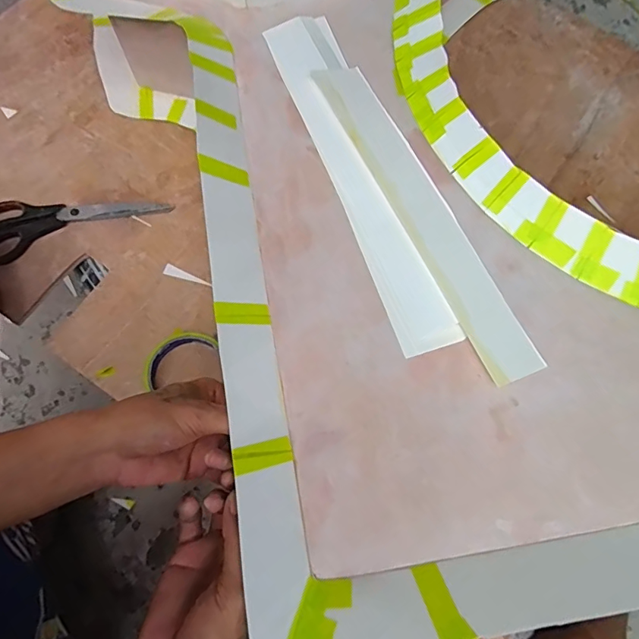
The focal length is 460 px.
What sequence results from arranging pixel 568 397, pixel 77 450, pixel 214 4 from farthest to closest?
1. pixel 214 4
2. pixel 568 397
3. pixel 77 450

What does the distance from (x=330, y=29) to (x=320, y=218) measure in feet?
0.74

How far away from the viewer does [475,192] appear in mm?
418

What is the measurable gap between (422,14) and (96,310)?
47.0 cm

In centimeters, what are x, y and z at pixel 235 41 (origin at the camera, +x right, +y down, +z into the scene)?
(-8.8, -29.3, 49.0)

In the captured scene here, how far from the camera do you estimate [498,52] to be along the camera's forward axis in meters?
0.67

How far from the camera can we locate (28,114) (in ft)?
2.01

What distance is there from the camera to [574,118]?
2.063 feet

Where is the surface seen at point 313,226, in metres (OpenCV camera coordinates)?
(-0.006, -0.081, 0.407)

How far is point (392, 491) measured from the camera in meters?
0.33

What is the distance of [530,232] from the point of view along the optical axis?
15.83 inches

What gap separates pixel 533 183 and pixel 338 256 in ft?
0.59

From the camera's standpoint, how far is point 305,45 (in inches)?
18.41

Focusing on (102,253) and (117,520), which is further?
(117,520)

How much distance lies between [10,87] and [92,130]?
143mm

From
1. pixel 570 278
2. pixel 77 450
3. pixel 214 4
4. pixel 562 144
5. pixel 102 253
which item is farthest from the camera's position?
pixel 562 144

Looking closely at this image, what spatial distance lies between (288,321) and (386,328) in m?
0.08

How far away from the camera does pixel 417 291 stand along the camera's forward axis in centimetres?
38.5

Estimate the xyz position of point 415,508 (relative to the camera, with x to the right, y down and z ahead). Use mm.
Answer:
(67, 132, 325)

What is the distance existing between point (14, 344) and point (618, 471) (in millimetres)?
815

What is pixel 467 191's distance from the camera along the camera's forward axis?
421 millimetres

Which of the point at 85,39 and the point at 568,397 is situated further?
the point at 85,39

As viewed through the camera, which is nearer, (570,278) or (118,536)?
(570,278)
